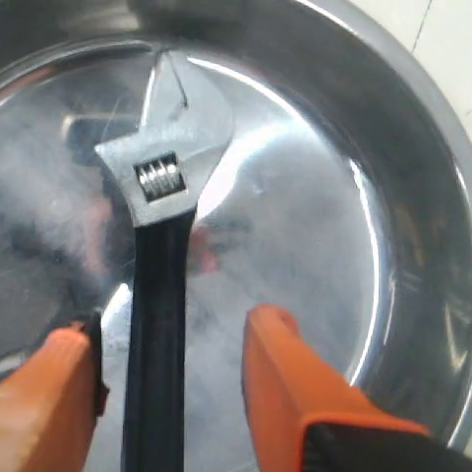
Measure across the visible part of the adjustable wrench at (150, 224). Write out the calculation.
Real size: about 13.1 cm
Opposite edges: (125, 396), (177, 52)
Apparent size = sqrt((177 - 125)^2 + (396 - 52)^2) = 348 px
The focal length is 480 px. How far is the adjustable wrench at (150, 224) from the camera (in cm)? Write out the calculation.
Depth = focal length * real size / apparent size = 480 * 13.1 / 348 = 18.1 cm
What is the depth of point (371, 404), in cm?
7.9
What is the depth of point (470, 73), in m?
0.19
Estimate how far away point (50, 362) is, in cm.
8.8
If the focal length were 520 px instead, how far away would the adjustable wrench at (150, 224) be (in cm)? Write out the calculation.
Depth = focal length * real size / apparent size = 520 * 13.1 / 348 = 19.6 cm
